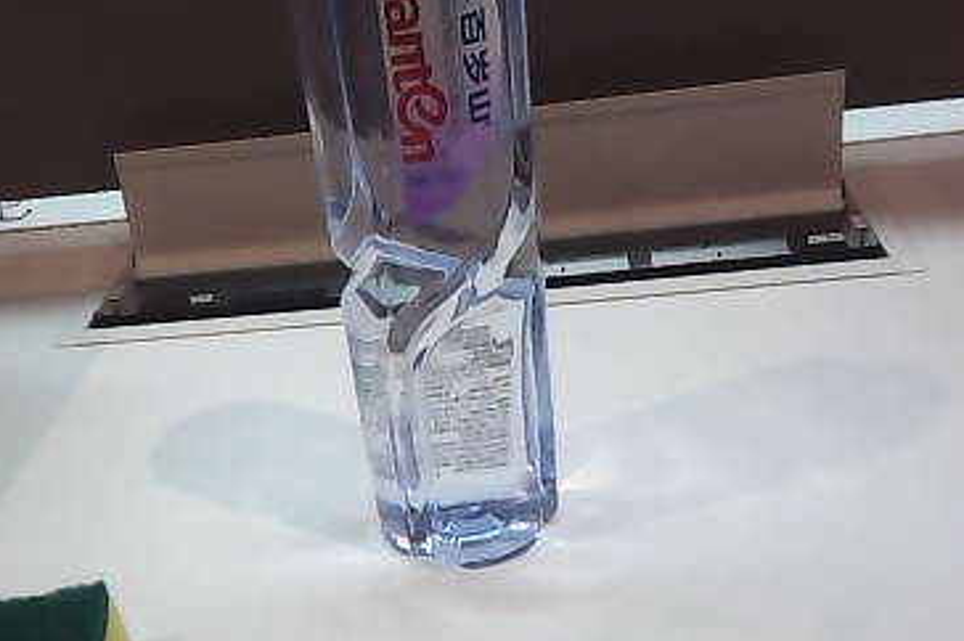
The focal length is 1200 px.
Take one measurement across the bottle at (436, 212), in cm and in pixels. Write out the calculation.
True span ~ 5.9 cm
Edge pixels: (328, 220), (537, 205)
Span in pixels = sqrt((537 - 328)**2 + (220 - 205)**2) = 210 px
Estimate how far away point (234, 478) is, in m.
0.461
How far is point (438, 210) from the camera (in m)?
0.324
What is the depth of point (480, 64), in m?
0.305
